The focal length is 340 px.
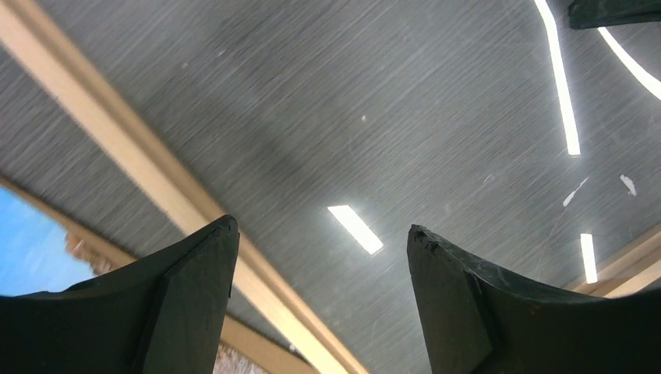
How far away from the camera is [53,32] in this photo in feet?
0.571

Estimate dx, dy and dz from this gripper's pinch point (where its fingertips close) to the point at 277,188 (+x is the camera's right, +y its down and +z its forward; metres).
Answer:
(-0.031, -0.017, 0.067)

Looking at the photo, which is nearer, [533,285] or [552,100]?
[533,285]

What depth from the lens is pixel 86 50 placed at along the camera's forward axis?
0.182 m

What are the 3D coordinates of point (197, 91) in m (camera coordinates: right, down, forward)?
(-0.077, -0.056, 0.195)

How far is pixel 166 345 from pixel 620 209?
309 mm

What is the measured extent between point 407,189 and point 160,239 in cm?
16.4

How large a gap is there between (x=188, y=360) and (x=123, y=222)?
14.8cm

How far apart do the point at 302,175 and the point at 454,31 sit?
12.8 cm

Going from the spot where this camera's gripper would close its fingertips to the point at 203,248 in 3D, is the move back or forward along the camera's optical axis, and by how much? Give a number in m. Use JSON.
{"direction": "back", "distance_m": 0.042}

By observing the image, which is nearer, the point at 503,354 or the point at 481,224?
the point at 503,354

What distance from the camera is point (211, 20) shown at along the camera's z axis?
7.31 inches

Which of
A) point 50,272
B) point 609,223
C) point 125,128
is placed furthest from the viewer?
point 609,223

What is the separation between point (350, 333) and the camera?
25.2 cm

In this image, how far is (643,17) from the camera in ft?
0.532

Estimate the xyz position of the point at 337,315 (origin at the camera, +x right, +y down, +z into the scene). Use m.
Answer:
(0.005, 0.094, 0.246)

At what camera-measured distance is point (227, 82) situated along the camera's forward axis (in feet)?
0.641

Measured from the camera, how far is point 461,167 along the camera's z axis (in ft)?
0.742

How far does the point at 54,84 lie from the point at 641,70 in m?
0.352

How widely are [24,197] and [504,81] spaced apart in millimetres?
301

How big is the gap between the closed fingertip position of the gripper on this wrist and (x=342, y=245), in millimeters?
86

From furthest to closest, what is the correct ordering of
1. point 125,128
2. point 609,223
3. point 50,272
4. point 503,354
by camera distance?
point 609,223
point 50,272
point 125,128
point 503,354

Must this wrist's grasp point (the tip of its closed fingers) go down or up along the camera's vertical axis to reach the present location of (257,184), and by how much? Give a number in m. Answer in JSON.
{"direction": "up", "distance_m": 0.020}

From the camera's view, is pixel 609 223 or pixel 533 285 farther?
pixel 609 223

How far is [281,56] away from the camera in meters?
0.195

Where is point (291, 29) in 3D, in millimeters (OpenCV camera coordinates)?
(-22, -90, 192)

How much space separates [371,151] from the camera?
21.6 centimetres
